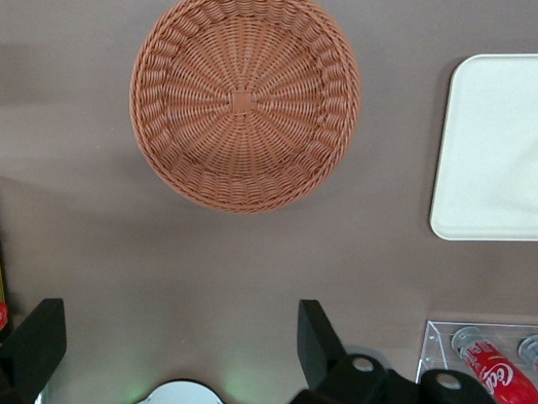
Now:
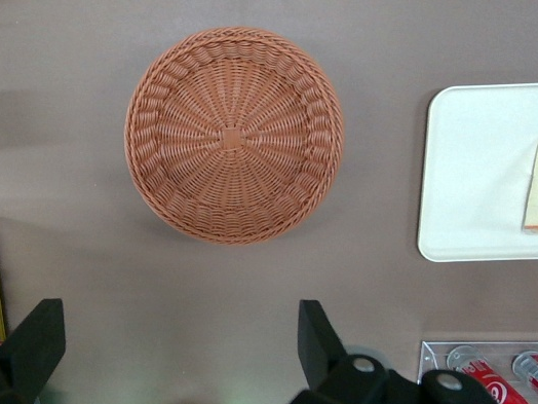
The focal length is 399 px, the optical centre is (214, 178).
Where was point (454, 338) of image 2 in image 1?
[461, 319]
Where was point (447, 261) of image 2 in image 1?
[459, 240]
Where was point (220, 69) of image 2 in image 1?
[232, 27]
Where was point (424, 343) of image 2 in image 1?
[429, 323]
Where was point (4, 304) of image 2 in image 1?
[3, 266]
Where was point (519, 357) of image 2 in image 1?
[526, 340]
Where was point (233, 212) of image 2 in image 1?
[240, 179]
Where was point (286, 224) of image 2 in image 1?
[295, 194]
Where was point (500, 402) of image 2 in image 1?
[505, 385]
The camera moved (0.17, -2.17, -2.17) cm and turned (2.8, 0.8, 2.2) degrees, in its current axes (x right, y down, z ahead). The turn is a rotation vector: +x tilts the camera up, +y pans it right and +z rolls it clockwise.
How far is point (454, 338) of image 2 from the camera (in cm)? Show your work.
Match in image 1: (461, 319)
Lens distortion: small
Corrected for the turn = (461, 319) rotated by (-2.8, -0.8, -2.2) degrees = (463, 330)
Parallax in x = 463 − 454 = 9 px, too small to triangulate
Depth by eye ≈ 65.1 cm
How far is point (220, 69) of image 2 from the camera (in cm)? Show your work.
Match in image 1: (232, 27)
Lens distortion: small
Corrected for the turn = (232, 27) rotated by (-2.8, -0.8, -2.2) degrees = (221, 48)
Parallax in y = 48 − 69 = -21 px
Pixels from centre = 48 − 178 = -130 px
Depth = (focal length × move down − pixels from centre × move ahead) ÷ parallax = (399 × (-2.17) − (-130) × (-2.17)) ÷ (-21) = (-865.83 − 282.1) ÷ (-21) = -1147.93 ÷ (-21) = 54.7 cm
